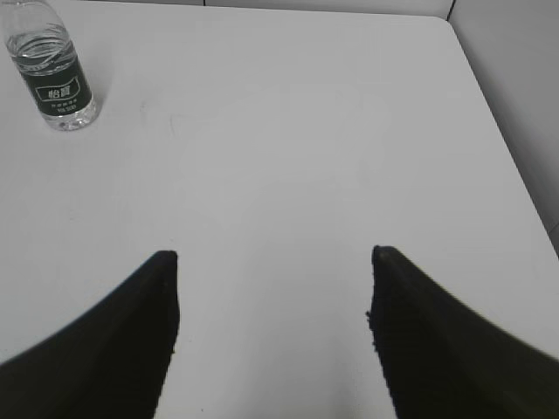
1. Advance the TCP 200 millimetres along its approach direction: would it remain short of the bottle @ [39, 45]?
yes
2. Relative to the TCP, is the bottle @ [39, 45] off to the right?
no
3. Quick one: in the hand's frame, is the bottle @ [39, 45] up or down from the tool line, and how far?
up: 31 millimetres
